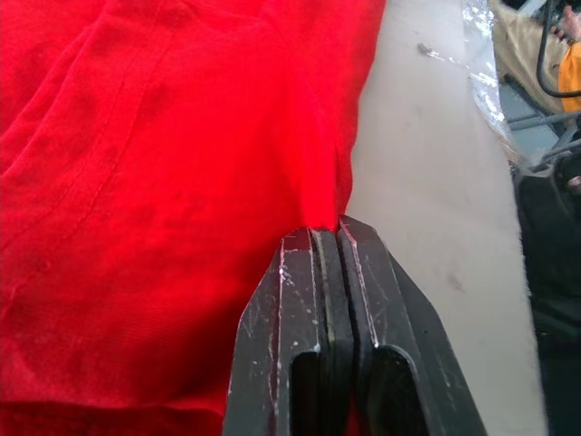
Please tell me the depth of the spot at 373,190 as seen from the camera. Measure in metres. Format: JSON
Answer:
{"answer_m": 0.115}
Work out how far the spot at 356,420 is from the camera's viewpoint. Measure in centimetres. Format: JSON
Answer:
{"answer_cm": 6.1}
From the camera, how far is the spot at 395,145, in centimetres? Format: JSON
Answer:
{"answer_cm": 13.0}
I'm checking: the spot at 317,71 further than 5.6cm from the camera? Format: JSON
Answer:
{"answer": true}
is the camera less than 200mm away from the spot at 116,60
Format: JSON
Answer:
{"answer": true}
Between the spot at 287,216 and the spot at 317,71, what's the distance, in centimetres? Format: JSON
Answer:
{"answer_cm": 6.0}
